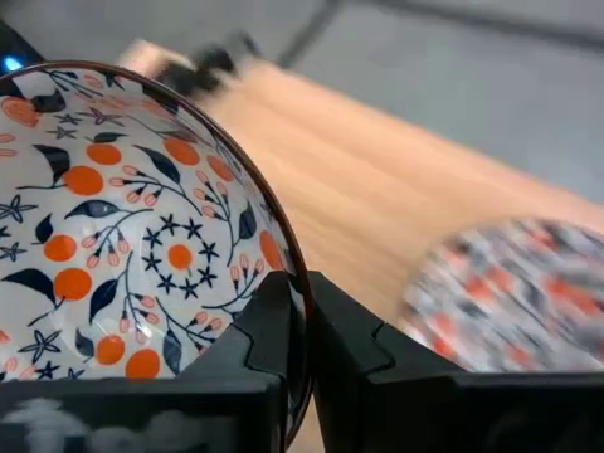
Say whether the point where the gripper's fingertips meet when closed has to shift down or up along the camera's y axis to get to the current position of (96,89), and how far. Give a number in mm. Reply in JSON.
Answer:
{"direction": "up", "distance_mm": 55}

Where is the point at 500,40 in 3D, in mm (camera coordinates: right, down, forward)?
(731, -690, 1582)

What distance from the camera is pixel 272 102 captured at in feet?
1.239

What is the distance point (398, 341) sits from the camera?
0.230 feet

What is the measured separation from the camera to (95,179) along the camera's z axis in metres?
0.134

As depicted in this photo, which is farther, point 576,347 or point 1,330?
point 576,347

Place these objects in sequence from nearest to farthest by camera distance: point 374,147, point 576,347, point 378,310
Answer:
1. point 576,347
2. point 378,310
3. point 374,147

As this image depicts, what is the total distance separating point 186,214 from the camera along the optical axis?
13.4 cm

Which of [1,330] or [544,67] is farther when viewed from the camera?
[544,67]

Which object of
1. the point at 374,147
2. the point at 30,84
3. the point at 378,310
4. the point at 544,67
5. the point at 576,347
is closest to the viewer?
the point at 30,84

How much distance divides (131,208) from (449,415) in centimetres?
12.4

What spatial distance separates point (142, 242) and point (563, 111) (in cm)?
160.6

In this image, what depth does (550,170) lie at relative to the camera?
133.8 centimetres

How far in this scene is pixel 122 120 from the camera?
0.386 feet

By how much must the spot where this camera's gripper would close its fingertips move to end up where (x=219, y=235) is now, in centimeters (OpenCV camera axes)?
(-2.7, -1.5, 2.2)

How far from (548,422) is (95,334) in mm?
143

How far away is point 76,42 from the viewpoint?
2.381 m

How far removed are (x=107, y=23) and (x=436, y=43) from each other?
1926 millimetres

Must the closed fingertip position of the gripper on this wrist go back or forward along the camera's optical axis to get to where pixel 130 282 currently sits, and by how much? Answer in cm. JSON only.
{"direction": "forward", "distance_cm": 3.2}

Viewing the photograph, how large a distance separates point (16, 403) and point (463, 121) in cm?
160.2

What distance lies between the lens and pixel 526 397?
3.6 cm

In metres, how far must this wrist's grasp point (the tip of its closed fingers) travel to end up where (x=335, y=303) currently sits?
0.025

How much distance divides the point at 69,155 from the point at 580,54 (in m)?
1.790

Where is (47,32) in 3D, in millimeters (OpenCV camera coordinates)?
(-1702, -1301, 2557)

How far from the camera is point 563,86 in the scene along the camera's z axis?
144.8 centimetres

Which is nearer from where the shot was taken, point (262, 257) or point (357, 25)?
point (262, 257)

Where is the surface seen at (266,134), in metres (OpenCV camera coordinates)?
(-0.033, -0.083, 0.364)
